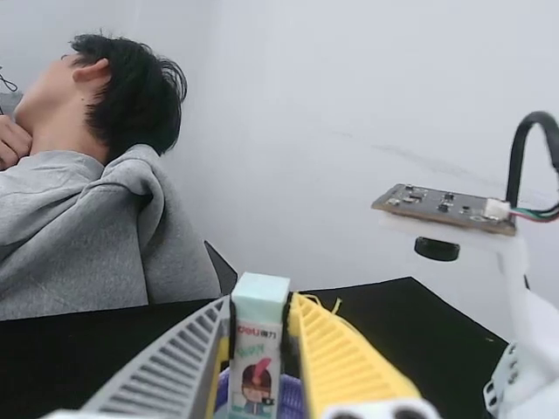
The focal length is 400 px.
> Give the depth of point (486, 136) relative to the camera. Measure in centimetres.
The depth is 63.8 centimetres.
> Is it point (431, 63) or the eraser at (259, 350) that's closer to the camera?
The nearer one is the eraser at (259, 350).
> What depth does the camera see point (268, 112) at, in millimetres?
It's 1047 millimetres away.
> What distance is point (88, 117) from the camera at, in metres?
Somewhere near 0.498 metres.
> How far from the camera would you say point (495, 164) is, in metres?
Point (495, 164) sits about 0.631 metres away.
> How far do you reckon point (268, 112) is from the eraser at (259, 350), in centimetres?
I get 97.2 centimetres.
